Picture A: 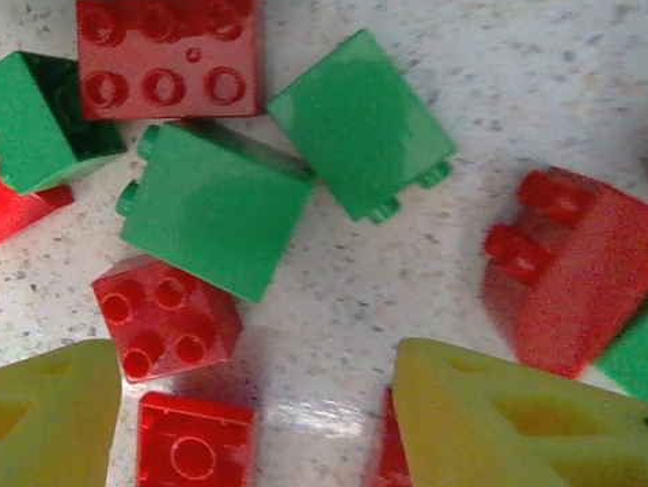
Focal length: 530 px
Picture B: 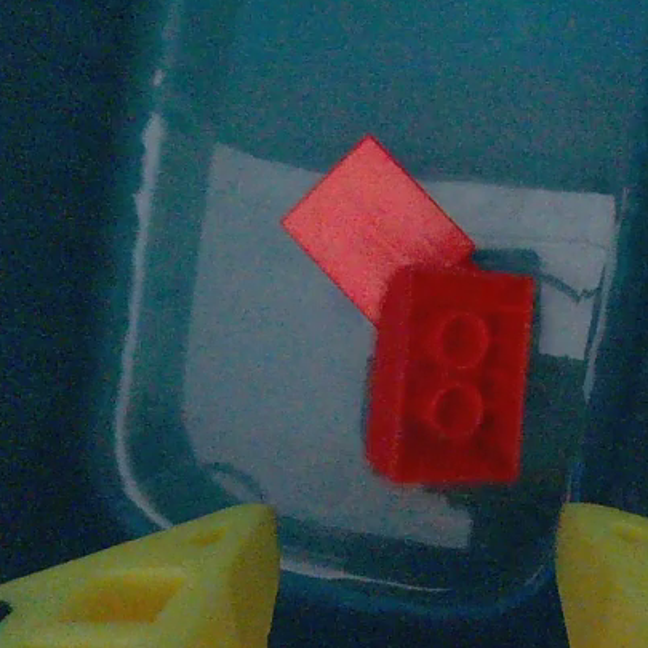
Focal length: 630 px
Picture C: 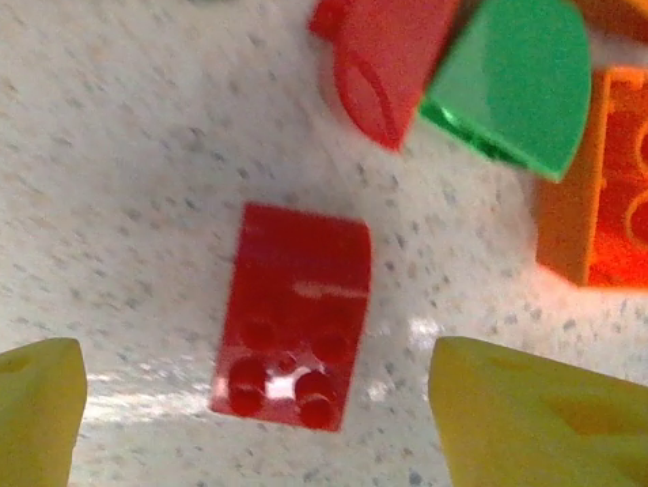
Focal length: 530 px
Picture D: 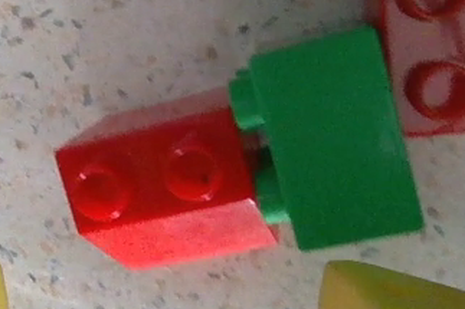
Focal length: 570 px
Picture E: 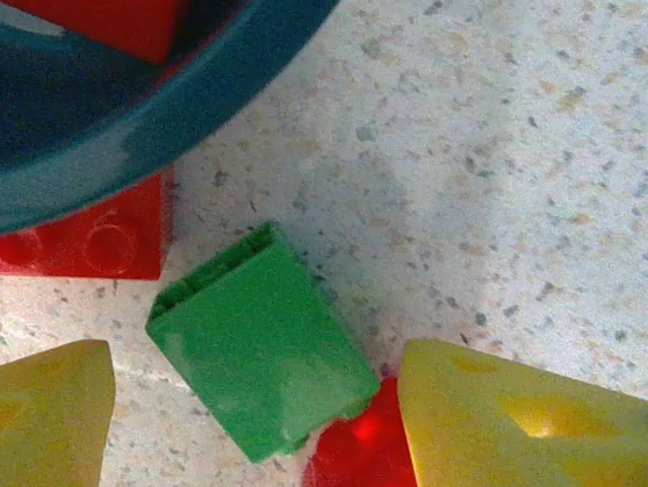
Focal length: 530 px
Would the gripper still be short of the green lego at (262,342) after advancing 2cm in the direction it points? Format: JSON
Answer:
{"answer": false}
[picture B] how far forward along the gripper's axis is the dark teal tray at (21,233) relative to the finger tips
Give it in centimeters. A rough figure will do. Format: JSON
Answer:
{"answer_cm": 7}
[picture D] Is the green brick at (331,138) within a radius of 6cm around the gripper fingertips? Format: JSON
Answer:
{"answer": true}
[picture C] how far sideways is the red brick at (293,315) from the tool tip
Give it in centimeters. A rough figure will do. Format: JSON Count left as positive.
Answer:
{"left_cm": -1}
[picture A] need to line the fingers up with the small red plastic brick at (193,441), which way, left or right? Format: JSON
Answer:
{"answer": "left"}
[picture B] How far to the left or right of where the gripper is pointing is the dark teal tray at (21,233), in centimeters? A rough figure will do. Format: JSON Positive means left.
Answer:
{"left_cm": 9}
